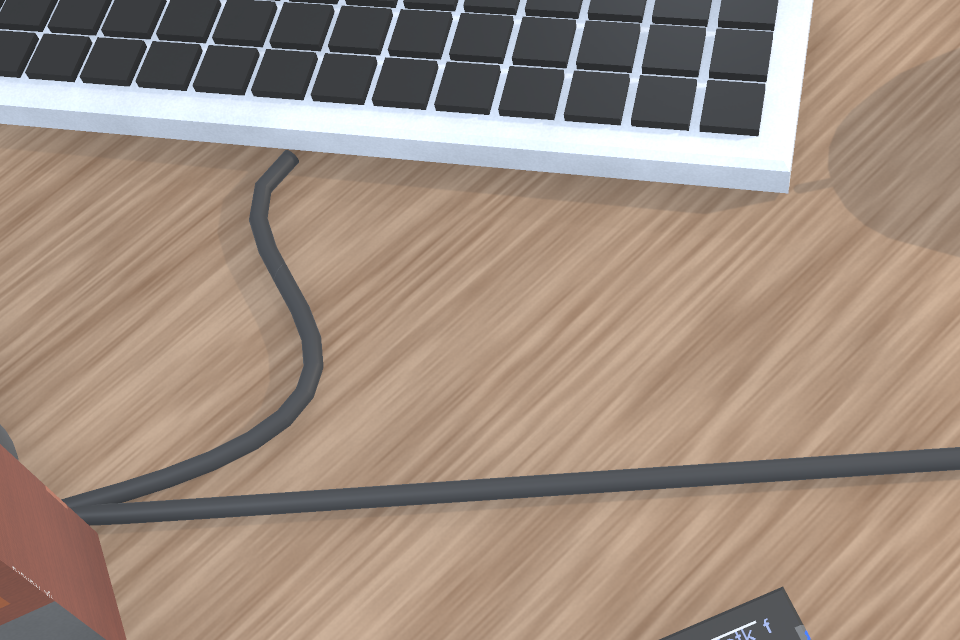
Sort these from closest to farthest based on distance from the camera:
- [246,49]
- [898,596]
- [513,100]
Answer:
[898,596]
[513,100]
[246,49]

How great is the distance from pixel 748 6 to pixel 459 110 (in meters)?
0.088

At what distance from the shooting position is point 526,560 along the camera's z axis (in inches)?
12.87

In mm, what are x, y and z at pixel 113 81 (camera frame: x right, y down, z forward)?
(-112, -73, 407)

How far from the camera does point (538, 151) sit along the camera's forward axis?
375mm

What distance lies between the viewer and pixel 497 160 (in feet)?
1.256

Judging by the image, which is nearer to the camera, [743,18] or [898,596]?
[898,596]

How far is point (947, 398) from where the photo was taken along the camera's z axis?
331mm

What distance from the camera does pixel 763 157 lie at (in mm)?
359

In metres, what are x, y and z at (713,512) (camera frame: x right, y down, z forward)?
(0.057, 0.047, 0.326)

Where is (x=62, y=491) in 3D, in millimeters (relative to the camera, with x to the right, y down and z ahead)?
(-112, 46, 356)

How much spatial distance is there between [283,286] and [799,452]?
147mm

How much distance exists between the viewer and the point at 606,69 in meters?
0.382

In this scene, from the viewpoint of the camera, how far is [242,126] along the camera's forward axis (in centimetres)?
39.6

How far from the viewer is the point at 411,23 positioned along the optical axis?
0.399m

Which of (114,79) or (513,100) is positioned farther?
(114,79)

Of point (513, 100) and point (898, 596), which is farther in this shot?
point (513, 100)

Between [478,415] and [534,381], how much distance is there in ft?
0.057

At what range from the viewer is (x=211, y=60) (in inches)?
15.91

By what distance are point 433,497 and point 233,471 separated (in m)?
0.056

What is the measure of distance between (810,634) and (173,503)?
16.2 centimetres

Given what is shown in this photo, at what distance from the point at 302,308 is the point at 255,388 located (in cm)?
2.5

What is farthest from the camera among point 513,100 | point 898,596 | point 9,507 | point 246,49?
point 246,49
